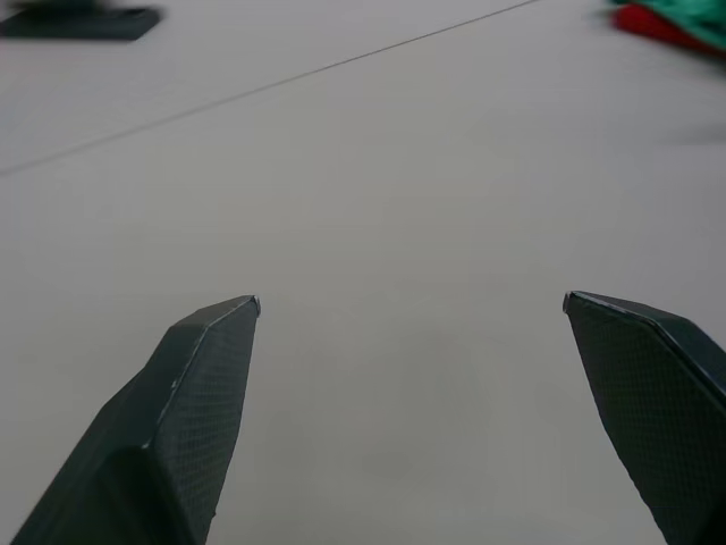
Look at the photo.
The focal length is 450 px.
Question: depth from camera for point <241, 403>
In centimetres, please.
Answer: It's 8.5 cm away.

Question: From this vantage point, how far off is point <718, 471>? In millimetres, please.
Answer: 57 mm from the camera.

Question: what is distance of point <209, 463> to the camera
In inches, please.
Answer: It's 2.7 in away.

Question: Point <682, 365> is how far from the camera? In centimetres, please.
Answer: 6.3 cm, roughly.

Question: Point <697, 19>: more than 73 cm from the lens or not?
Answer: No.

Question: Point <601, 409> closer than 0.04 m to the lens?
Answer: No.

